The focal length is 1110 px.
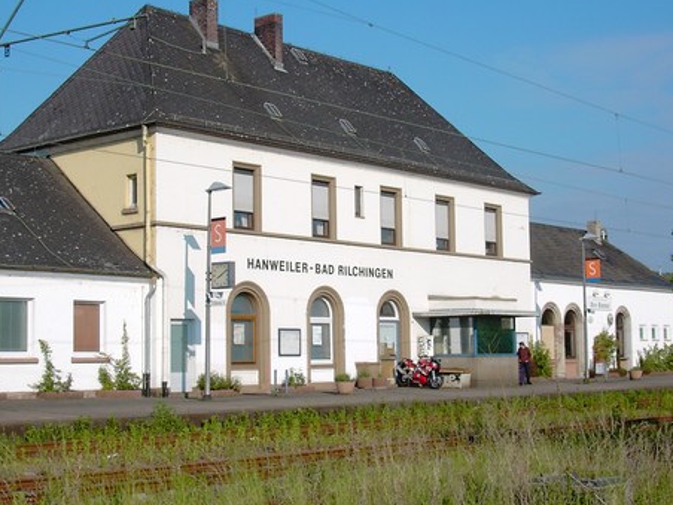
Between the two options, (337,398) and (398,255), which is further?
(398,255)

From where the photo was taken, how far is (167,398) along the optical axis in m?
30.8

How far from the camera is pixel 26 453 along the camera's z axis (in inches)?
652

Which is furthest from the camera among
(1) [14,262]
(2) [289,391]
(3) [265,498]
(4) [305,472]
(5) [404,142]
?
(5) [404,142]

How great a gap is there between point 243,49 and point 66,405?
57.2 feet

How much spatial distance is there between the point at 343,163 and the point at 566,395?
11.9 metres

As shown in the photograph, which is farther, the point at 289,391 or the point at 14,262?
the point at 289,391

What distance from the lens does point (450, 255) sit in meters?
42.6

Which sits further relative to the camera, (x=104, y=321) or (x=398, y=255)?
(x=398, y=255)

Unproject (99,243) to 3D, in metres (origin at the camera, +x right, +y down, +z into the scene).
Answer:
(-6.85, -0.26, 31.99)

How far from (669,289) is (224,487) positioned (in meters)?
52.3

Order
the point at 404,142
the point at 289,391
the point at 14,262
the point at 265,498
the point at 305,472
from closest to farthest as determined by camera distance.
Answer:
the point at 265,498, the point at 305,472, the point at 14,262, the point at 289,391, the point at 404,142

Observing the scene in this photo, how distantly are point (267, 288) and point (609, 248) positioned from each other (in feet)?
100

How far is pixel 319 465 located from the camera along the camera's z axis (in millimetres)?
12814

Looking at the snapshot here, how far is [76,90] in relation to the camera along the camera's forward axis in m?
36.8

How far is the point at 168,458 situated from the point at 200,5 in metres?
26.1

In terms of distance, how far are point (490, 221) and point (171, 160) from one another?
55.6 ft

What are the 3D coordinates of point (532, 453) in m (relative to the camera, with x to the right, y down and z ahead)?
(2.04, 2.09, 11.61)

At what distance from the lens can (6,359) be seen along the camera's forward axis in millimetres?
28494

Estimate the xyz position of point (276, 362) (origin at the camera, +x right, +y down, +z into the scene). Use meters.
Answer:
(-1.91, 3.48, 35.13)

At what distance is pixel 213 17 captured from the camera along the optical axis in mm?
38647

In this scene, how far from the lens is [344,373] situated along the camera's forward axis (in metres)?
37.5

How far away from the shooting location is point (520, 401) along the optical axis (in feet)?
83.4
